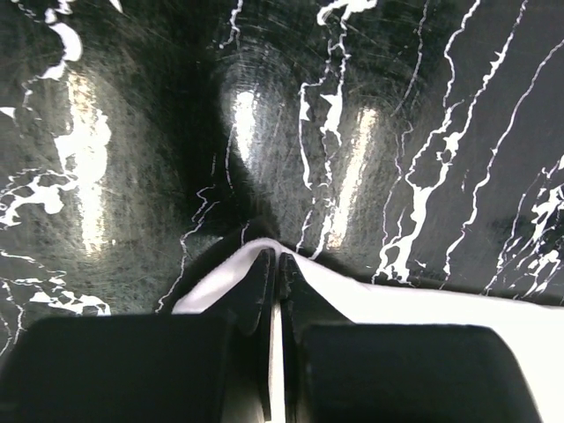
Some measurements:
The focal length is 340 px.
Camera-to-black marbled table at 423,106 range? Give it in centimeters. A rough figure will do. The black marbled table at 423,106 sits about 15 centimeters away.
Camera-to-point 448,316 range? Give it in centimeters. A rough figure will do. Point 448,316 sits about 22 centimeters away.
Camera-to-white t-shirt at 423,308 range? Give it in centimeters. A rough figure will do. The white t-shirt at 423,308 sits about 21 centimeters away.
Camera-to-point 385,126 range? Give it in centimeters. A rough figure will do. Point 385,126 sits about 15 centimeters away.
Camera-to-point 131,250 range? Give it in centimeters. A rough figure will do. Point 131,250 sits about 14 centimeters away.
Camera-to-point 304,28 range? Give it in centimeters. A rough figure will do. Point 304,28 sits about 12 centimeters away.
